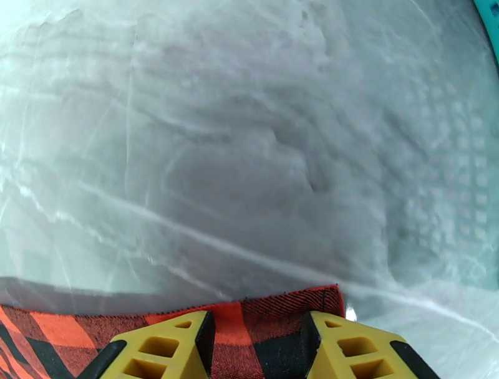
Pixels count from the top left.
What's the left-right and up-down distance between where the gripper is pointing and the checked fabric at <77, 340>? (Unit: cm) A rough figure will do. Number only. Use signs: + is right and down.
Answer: (-10, 3)
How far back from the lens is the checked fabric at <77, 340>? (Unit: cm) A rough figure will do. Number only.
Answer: 10
